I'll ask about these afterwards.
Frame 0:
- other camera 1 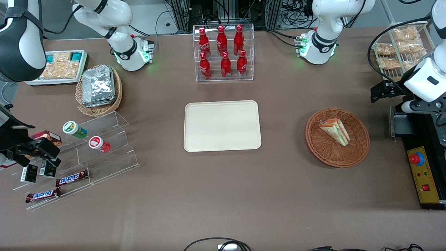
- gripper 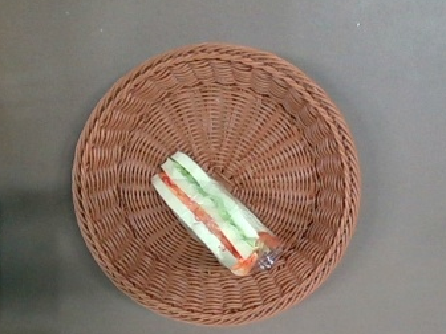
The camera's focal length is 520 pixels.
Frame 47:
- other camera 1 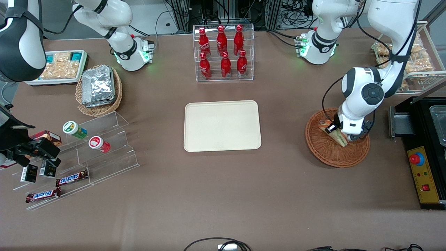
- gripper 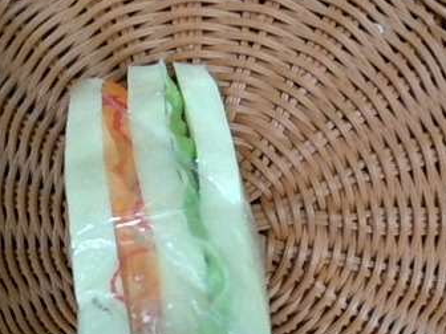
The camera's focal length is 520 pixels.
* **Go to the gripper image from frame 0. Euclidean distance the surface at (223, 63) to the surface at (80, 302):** 12.9 inches
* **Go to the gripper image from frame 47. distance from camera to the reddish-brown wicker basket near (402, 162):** 7.3 inches
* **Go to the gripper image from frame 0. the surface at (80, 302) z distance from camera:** 24.0 inches
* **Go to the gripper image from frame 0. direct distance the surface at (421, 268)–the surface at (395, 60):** 9.3 inches
